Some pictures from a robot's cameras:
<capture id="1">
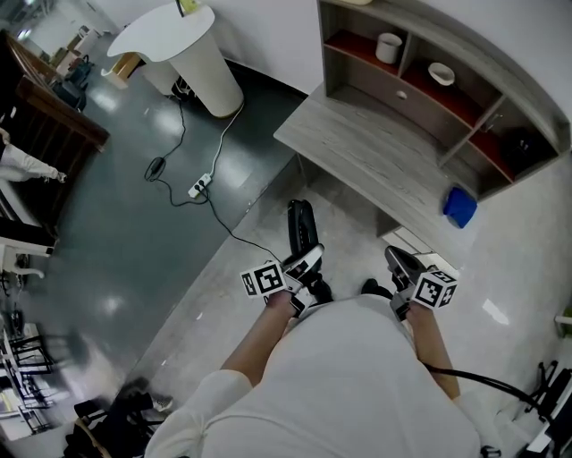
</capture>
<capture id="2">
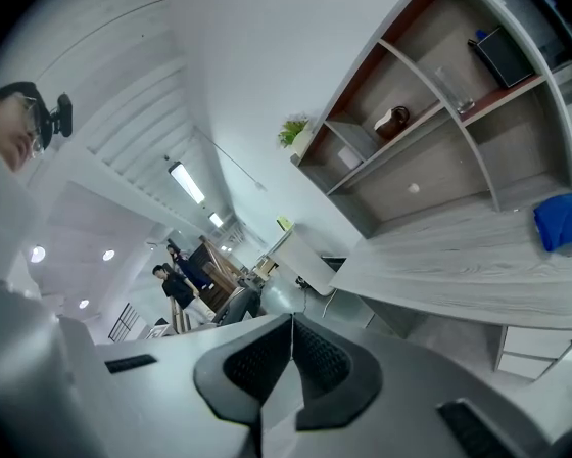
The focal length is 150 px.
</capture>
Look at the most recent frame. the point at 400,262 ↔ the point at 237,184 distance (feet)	7.6
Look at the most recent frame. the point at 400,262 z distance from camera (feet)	1.5
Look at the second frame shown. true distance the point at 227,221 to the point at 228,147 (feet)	9.9
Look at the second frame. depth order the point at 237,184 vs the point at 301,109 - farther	point at 237,184
